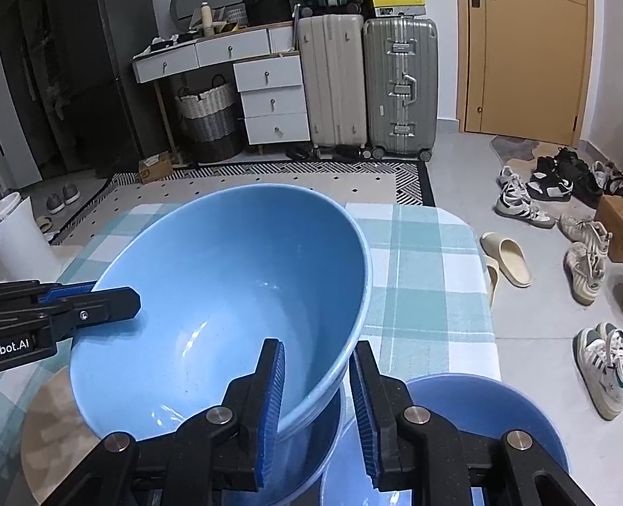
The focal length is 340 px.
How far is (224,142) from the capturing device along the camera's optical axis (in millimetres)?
2101

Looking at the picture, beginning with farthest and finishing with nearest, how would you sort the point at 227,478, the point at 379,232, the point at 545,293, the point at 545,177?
the point at 545,177 > the point at 545,293 > the point at 379,232 > the point at 227,478

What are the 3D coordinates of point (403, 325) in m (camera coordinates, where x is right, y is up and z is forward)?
(0.113, -0.088, 0.399)

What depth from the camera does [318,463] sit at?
194 mm

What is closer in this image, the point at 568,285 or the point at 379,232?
the point at 379,232

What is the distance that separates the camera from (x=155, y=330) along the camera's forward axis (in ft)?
0.634

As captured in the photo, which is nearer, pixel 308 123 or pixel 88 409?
pixel 88 409

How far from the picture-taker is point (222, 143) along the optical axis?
2.102 meters

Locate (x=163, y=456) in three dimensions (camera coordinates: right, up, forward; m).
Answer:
(-0.035, -0.047, 0.064)

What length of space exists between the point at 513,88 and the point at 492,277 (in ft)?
5.574

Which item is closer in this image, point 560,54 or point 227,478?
point 227,478

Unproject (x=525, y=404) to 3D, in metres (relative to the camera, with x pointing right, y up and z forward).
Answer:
(0.169, -0.118, 0.211)

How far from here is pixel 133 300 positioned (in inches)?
6.86

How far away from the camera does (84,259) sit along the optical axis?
59.1 cm

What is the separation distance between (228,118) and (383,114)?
0.977m

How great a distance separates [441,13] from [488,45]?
38.0 cm

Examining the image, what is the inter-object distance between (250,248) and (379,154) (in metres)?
1.804

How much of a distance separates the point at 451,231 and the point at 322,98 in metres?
1.479

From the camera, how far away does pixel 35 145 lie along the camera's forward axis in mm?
2356

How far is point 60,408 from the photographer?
1.014 ft

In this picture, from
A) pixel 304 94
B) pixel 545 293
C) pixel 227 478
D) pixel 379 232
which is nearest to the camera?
pixel 227 478

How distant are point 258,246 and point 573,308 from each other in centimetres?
119.7

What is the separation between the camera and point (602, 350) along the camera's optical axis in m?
0.690
